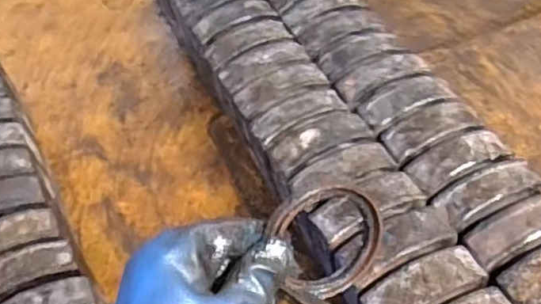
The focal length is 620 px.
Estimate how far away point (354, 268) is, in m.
0.436
